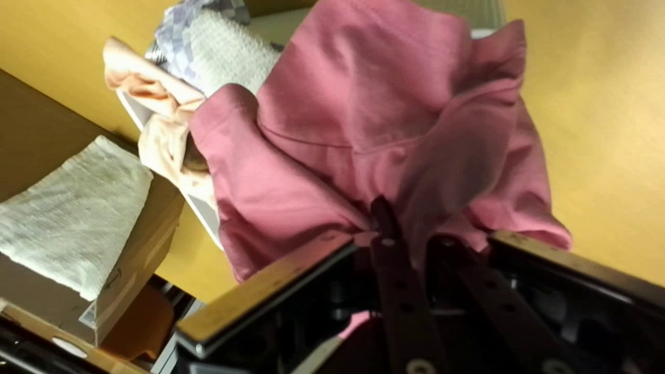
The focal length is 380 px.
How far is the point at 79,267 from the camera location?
1.822 ft

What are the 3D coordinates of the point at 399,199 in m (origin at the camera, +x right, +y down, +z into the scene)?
(0.027, 0.005, 0.154)

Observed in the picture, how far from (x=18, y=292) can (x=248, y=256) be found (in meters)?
0.895

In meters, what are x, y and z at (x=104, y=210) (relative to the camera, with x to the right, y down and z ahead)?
(-0.365, 0.037, 0.613)

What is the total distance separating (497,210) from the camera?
0.150 m

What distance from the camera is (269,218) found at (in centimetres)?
17.0

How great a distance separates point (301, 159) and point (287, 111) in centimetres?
2.3

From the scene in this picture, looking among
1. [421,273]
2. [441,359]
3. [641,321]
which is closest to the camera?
[441,359]

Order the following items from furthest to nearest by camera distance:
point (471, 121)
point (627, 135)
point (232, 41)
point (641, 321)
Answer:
1. point (627, 135)
2. point (232, 41)
3. point (471, 121)
4. point (641, 321)

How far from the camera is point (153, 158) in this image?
1.387 ft

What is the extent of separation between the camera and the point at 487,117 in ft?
0.501

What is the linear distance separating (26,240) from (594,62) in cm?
75.4

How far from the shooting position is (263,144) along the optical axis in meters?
0.171

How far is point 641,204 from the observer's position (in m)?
0.475

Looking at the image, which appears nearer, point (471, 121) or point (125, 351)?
point (471, 121)

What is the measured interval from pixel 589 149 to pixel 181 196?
0.666 metres

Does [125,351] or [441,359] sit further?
[125,351]

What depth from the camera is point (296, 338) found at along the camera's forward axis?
0.105 meters

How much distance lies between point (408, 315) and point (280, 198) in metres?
0.095

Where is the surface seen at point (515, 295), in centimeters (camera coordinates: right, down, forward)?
(4.4, 2.6, 9.2)

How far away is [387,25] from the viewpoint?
16.7 cm

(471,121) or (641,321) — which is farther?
(471,121)

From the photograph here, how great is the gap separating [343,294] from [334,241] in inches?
0.68
